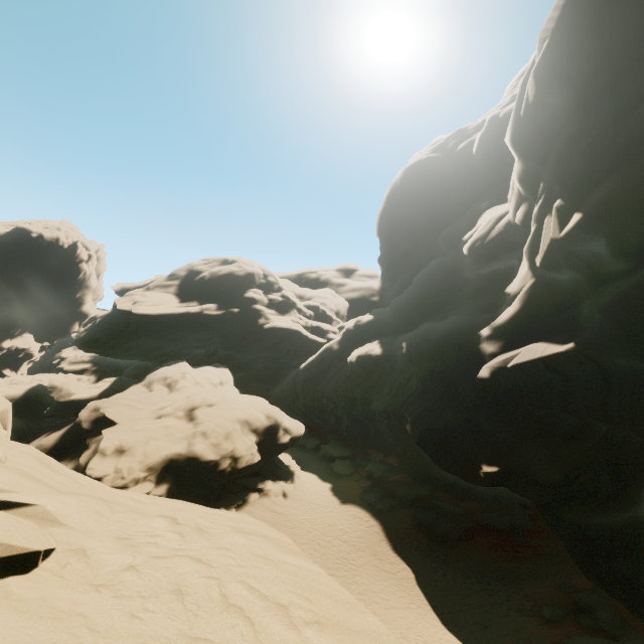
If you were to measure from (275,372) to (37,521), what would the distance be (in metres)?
50.2

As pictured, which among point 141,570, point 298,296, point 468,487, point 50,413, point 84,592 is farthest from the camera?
point 298,296

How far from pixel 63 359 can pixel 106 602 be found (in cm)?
7019

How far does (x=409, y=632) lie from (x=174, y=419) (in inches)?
784

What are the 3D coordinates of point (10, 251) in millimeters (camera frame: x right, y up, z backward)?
(-51654, 11766, -53406)

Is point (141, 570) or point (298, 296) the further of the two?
point (298, 296)

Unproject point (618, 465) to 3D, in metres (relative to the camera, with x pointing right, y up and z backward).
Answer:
(13.61, -6.59, -14.79)

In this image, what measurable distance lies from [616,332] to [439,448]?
42.0ft

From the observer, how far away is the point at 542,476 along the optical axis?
51.8 feet

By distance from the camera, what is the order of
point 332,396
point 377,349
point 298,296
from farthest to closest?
point 298,296 > point 332,396 > point 377,349

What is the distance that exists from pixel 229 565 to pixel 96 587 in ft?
5.34

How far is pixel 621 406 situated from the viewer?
14539 mm

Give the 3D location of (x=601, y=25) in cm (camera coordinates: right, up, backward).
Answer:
(1200, 1273, -1384)

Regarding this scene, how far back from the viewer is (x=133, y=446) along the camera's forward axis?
22312mm

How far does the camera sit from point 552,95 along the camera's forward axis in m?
16.7

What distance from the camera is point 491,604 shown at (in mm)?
17281

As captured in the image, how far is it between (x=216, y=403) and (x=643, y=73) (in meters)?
31.7

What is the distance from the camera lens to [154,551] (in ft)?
15.4

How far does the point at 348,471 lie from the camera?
3312cm

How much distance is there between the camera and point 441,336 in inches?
1142

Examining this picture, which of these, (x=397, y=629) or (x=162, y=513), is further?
(x=397, y=629)

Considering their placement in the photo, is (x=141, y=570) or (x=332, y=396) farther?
(x=332, y=396)

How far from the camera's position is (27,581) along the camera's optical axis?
3.69 m
